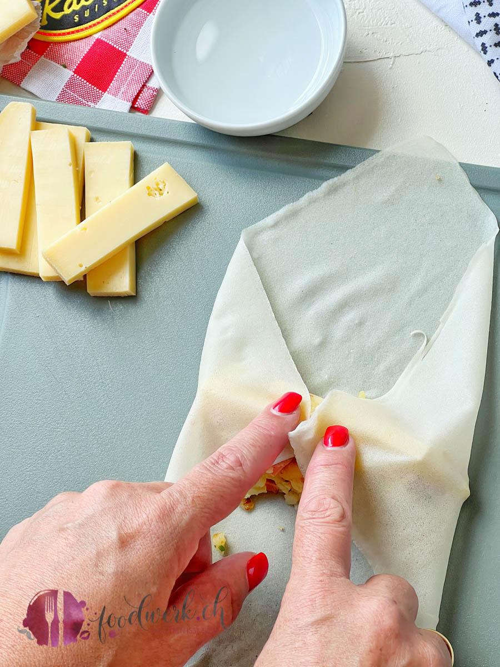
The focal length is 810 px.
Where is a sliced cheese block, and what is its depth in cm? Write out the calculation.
Position in the image: (120, 223)
Endpoints: (53, 267), (184, 180)
Span in the image = √((184 − 53)² + (267 − 180)²) = 157 px
Actual span ≈ 8.0 cm
Depth = focal length × actual span / span in the image = 810 × 8.0 / 157 = 41.3 cm
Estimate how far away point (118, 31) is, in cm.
46.0
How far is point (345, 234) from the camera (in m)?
0.414
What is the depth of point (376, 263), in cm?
40.9
